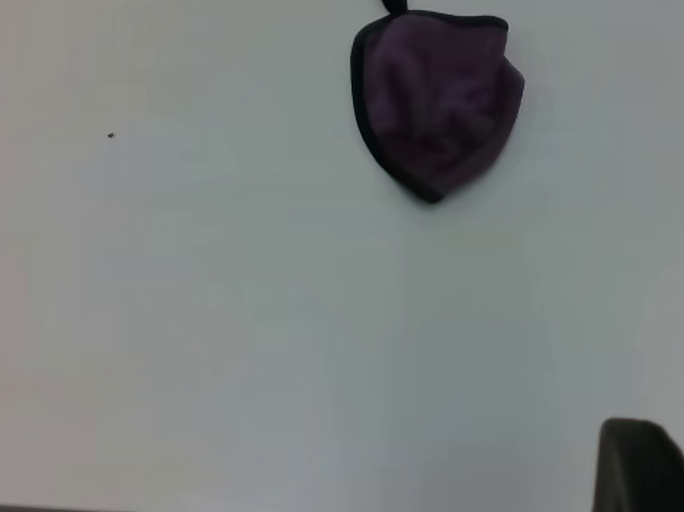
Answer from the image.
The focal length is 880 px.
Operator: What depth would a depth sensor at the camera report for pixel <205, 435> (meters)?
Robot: 0.485
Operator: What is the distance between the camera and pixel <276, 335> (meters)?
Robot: 0.515
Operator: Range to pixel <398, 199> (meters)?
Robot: 0.565
